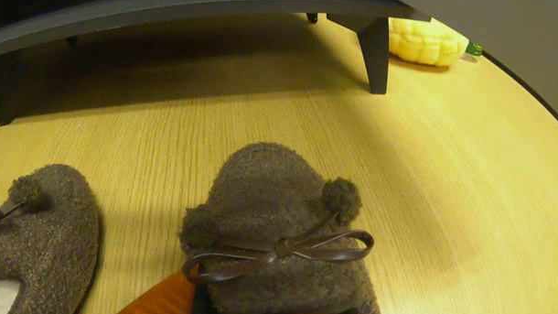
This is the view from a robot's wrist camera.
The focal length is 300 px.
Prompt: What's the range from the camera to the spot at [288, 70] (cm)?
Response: around 35.3 cm

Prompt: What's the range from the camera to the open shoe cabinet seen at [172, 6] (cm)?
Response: around 19.5 cm

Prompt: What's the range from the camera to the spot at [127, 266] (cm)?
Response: around 16.3 cm

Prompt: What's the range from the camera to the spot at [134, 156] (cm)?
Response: around 23.4 cm

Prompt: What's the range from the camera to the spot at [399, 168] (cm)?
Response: around 24.8 cm

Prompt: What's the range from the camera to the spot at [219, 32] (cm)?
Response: around 43.3 cm

